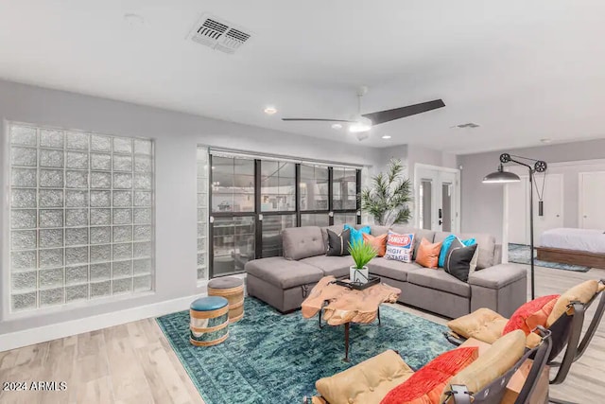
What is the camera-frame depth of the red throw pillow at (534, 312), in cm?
166.2
